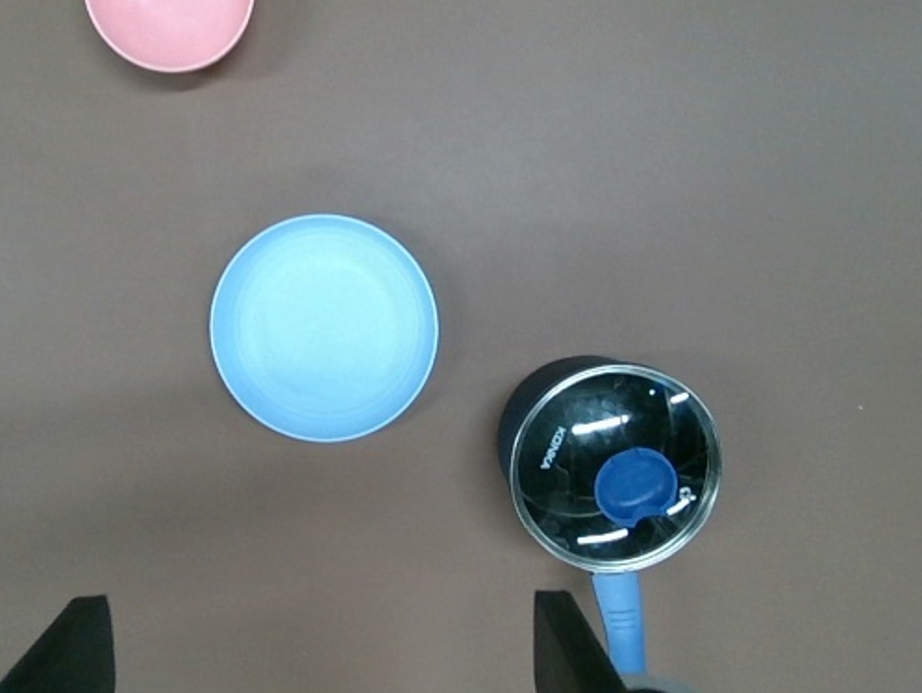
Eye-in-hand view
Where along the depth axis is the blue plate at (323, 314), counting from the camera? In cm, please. Approx. 64.5 cm
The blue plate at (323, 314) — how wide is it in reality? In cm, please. Approx. 19.8 cm
